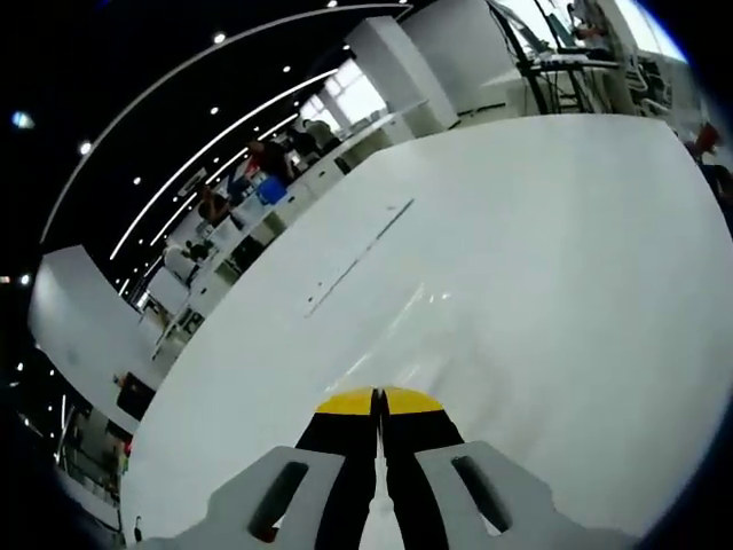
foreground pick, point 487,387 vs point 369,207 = point 487,387
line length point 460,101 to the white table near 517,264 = 5015mm
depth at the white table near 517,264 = 222mm
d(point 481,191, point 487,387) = 305mm
